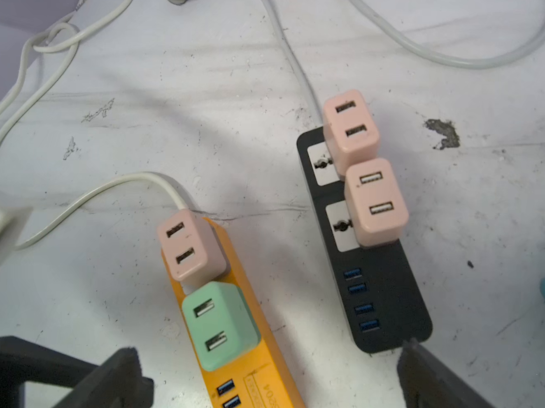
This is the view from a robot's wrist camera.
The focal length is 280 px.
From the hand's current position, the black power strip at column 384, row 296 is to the right.
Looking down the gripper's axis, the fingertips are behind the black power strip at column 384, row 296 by 7.3 cm.
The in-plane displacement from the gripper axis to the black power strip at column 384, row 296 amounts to 7.9 cm right and 4.6 cm down.
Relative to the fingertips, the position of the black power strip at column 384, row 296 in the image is higher.
